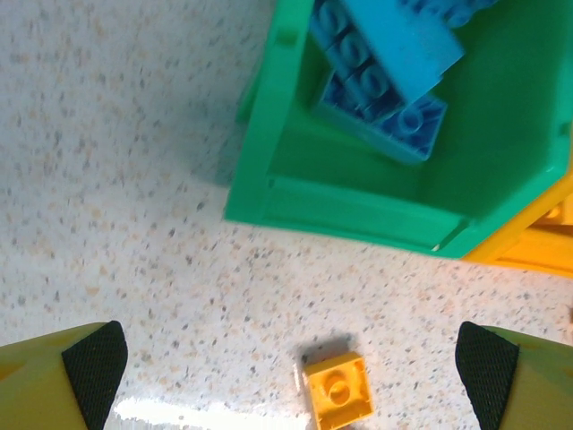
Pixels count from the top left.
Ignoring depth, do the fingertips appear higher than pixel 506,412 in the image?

Yes.

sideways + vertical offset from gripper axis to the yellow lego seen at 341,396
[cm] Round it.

Move 3 cm right and 9 cm down.

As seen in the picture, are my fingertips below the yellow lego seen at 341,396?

No.

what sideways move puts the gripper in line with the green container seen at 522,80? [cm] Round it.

Maybe 10 cm right.

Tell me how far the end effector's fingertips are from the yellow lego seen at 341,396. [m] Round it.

That's about 0.11 m.

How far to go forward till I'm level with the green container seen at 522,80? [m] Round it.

Approximately 0.09 m.

